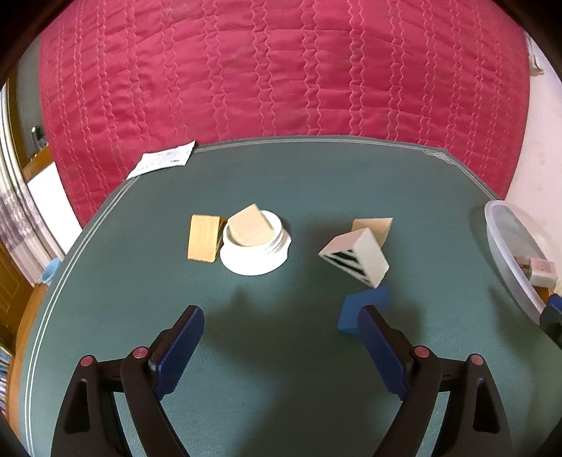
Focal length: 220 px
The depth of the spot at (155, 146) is 0.417 meters.
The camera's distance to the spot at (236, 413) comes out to 0.102 meters.
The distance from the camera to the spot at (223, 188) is 0.282 meters.
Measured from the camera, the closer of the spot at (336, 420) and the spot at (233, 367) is the spot at (336, 420).
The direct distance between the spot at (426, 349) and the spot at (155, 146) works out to 0.581 meters.
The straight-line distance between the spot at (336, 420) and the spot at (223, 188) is 0.284 meters.
